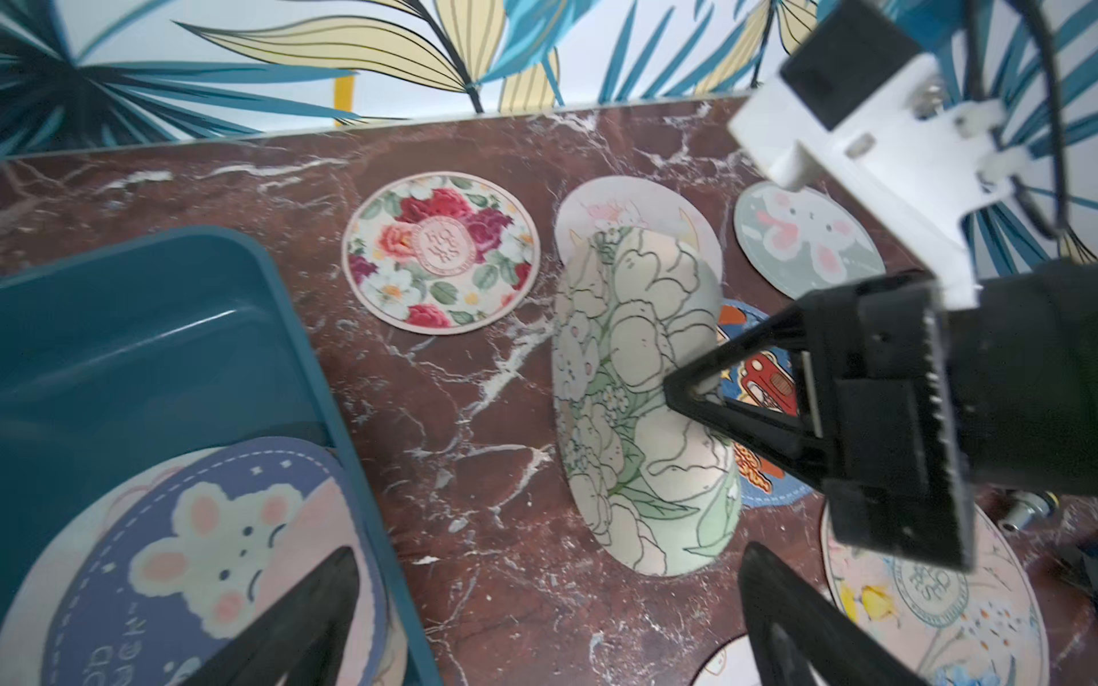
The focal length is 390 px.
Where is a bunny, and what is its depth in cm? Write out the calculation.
Position in the image: (207, 563)
Edges: (172, 514), (264, 569)
Size in the image = √((264 − 172)² + (569 − 514)²) = 107 px
Physical size ≈ 6.5 cm
Depth = focal length × physical size / size in the image = 390 × 6.5 / 107 = 23.7 cm
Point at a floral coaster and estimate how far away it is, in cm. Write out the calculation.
Position in the image: (440, 239)
Edges: (342, 253), (539, 253)
Size in the image = 539 − 342 = 197 px
Physical size ≈ 17.9 cm
Depth = focal length × physical size / size in the image = 390 × 17.9 / 197 = 35.4 cm
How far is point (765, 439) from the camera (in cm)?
15.2
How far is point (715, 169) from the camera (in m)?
0.47
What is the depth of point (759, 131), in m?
0.14
